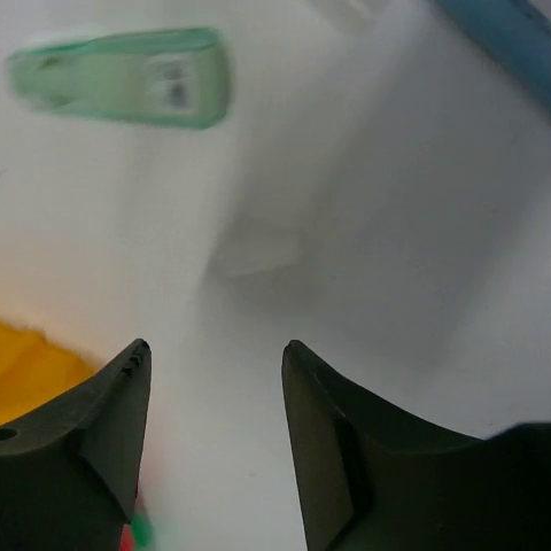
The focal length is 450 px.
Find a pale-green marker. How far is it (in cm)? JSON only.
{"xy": [162, 77], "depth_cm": 13.0}
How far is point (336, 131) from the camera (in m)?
0.130
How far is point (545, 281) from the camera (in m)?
0.128
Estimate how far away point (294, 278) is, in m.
0.170
